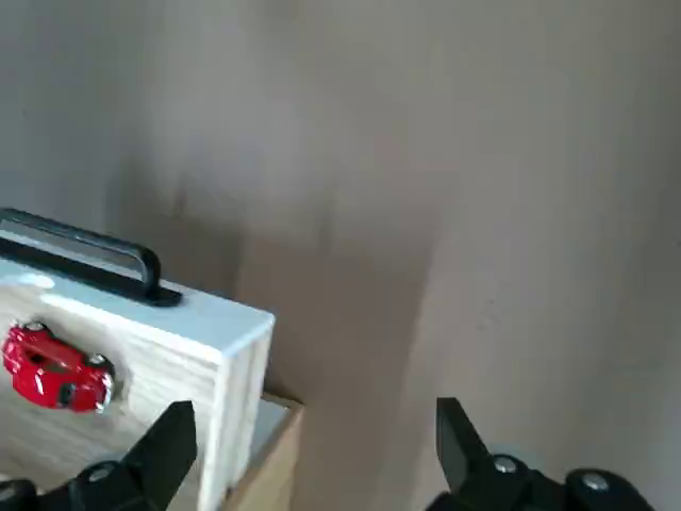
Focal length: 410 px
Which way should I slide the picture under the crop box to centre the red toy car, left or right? Right
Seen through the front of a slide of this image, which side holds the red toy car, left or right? Left
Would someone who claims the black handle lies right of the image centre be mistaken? Yes
